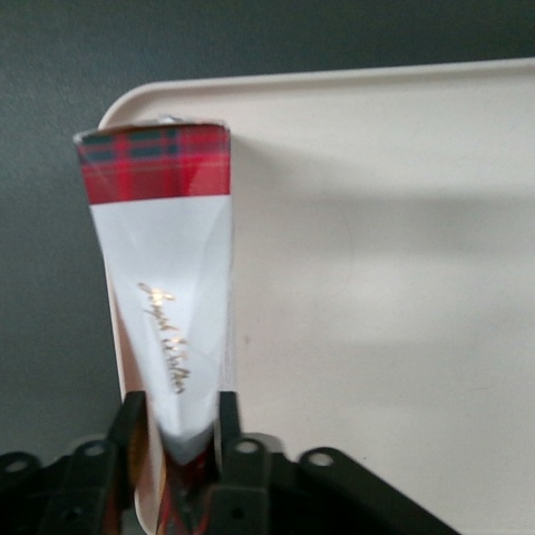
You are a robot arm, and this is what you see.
the red cookie box at (168, 269) from gripper fingertips - 2.5 in
